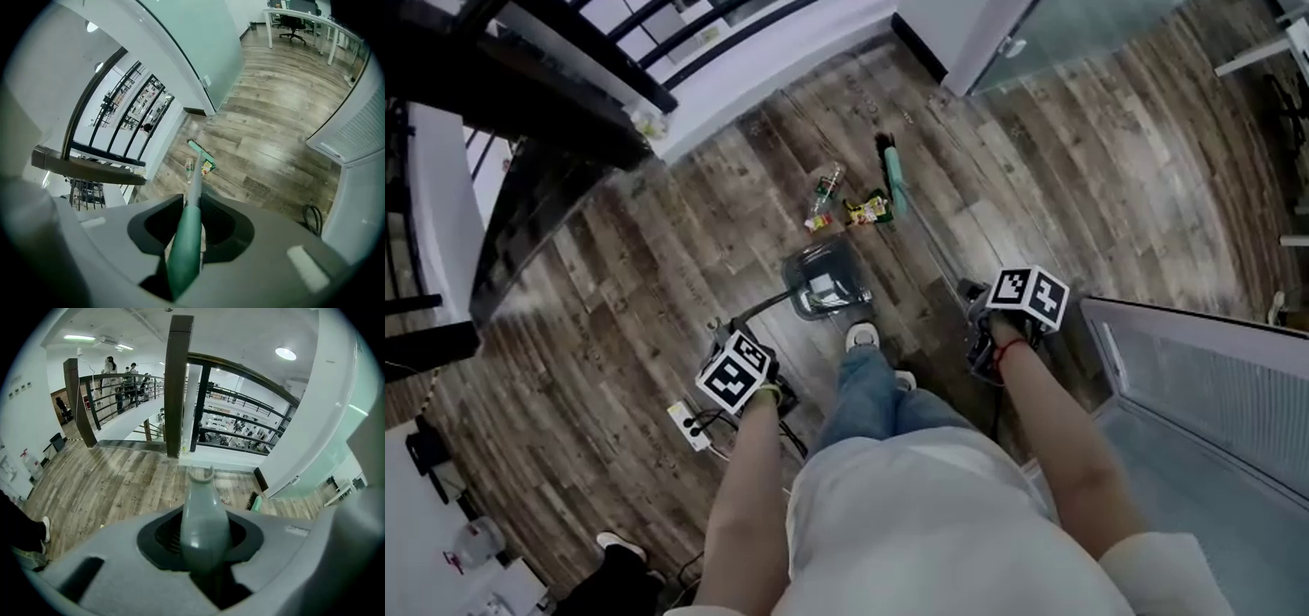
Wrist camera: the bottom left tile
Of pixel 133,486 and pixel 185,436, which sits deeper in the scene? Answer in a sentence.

Between pixel 133,486 and pixel 185,436, the greater distance from the camera belongs to pixel 185,436.

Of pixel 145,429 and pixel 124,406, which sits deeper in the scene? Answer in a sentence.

Between pixel 145,429 and pixel 124,406, the greater distance from the camera belongs to pixel 145,429.

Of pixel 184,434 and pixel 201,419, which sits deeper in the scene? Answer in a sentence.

Between pixel 184,434 and pixel 201,419, the greater distance from the camera belongs to pixel 184,434.

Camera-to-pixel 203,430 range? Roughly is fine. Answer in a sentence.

The distance from the camera to pixel 203,430 is 91 cm.

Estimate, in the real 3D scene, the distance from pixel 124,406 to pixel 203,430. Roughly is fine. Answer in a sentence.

A straight line from pixel 124,406 to pixel 203,430 would be 292 cm long.

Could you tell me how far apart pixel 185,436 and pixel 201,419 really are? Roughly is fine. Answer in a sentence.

Between pixel 185,436 and pixel 201,419, the distance is 31 cm.

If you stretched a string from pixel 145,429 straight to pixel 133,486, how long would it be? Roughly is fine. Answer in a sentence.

The direct distance between pixel 145,429 and pixel 133,486 works out to 303 cm.

